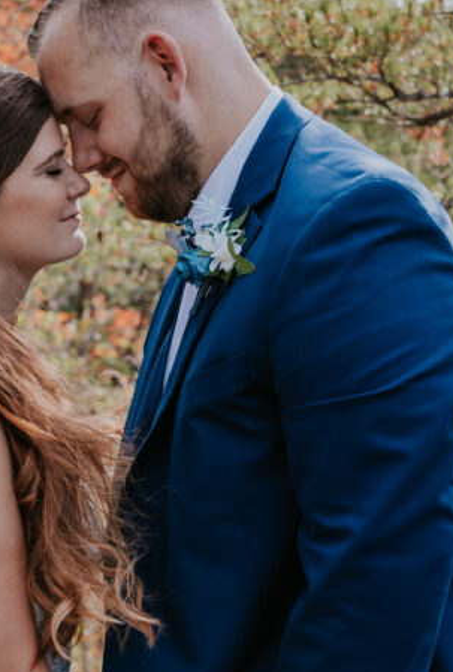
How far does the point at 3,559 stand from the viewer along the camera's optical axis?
6.64 ft

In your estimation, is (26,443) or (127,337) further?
(127,337)

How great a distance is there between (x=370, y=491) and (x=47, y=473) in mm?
578

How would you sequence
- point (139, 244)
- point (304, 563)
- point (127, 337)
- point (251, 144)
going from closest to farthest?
point (304, 563), point (251, 144), point (139, 244), point (127, 337)

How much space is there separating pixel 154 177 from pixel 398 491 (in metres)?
0.77

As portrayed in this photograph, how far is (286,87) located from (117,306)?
167 inches

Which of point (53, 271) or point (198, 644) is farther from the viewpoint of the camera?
point (53, 271)

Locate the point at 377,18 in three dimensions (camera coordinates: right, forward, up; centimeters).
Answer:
(54, 484, 115)

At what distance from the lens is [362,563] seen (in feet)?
5.96

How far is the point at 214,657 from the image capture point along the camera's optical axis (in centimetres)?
199

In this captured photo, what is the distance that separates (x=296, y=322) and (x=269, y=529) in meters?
0.32

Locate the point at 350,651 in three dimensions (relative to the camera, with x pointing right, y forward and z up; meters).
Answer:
(0.17, 1.83, -0.44)

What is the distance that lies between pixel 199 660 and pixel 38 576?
1.03 ft

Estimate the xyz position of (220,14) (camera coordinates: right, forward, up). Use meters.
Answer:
(-0.01, 2.32, 0.56)

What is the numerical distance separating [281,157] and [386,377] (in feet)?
1.62

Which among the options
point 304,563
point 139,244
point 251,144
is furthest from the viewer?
point 139,244

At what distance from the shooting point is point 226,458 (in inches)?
77.9

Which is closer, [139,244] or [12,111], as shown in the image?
[12,111]

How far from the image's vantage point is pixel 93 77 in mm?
2250

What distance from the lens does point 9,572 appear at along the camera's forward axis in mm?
2035

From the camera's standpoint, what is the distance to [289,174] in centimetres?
212

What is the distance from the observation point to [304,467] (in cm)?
188

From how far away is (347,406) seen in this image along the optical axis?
1.83 metres
